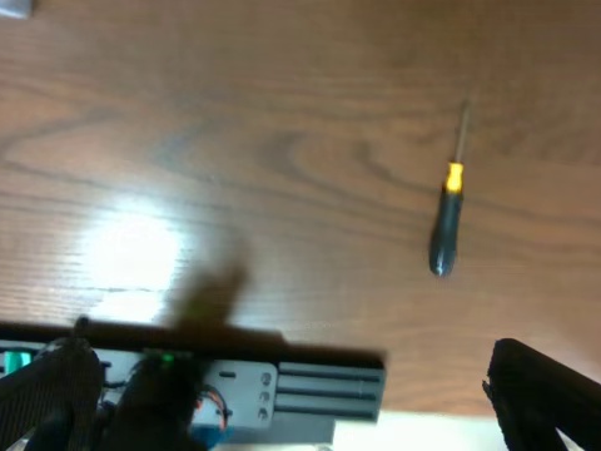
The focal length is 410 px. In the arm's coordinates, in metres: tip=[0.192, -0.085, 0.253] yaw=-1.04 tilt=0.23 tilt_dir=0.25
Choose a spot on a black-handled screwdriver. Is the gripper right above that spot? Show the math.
Black-handled screwdriver: at (446, 229)
Where the gripper would land: (272, 201)
Error right in the image ≈ 0.150 m
Error up in the image ≈ -0.023 m
Image right, in the arm's axes = (cos(yaw), sin(yaw)) = (cos(-1.04), sin(-1.04)) = (0.506, -0.862)
Image up, in the arm's axes = (-sin(yaw), cos(yaw)) = (0.862, 0.506)
Move = error right · image right + error up · image up = 0.150 · (0.506, -0.862) + (-0.023) · (0.862, 0.506) = (0.056, -0.141) m
Target = tip + move = (0.192, -0.085) + (0.056, -0.141) = (0.248, -0.226) m
Length of the move = √(0.056² + (-0.141)²) = 0.152 m
Lined up (within 0.02 m)? 0.152 ≥ 0.02, so no
